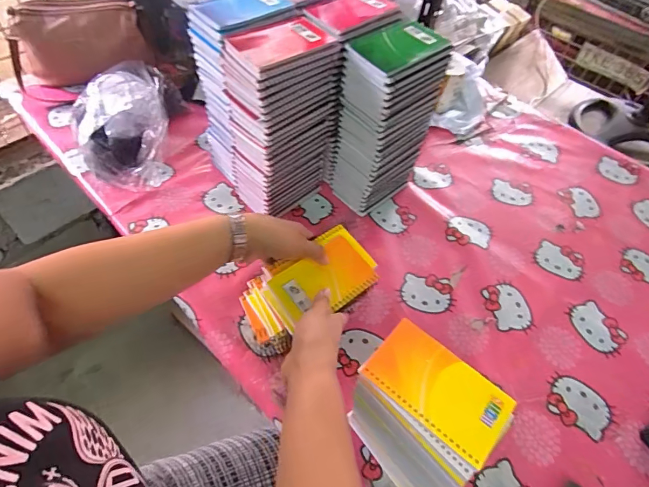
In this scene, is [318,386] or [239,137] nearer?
[318,386]

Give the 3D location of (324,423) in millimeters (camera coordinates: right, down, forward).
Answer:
(0, 160, 365)

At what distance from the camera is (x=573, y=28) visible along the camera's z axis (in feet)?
5.583

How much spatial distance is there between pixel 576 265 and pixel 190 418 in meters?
0.999

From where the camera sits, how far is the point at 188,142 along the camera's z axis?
2.717ft

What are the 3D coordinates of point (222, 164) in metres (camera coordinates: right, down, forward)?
(-0.198, -0.152, 0.790)

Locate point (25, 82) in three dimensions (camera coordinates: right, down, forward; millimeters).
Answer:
(-665, -356, 894)

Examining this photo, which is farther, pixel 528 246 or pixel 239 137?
pixel 528 246

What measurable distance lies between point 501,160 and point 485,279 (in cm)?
32.2

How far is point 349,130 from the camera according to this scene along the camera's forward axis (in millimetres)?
663

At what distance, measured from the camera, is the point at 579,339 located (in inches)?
25.21

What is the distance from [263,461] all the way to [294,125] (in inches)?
18.30

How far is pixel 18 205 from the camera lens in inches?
39.95

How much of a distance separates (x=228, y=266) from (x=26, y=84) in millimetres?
685

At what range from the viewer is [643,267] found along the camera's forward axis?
2.401ft

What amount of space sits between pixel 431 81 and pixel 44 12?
77.5 centimetres

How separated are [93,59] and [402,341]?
0.871 m

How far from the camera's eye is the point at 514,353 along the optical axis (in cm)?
61.4

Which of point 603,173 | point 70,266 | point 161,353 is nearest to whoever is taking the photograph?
point 70,266

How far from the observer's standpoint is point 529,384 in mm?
590

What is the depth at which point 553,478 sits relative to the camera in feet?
1.708

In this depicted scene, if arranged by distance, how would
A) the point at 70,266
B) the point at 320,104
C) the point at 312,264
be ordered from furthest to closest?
the point at 320,104 → the point at 312,264 → the point at 70,266

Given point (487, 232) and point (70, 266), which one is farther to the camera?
point (487, 232)
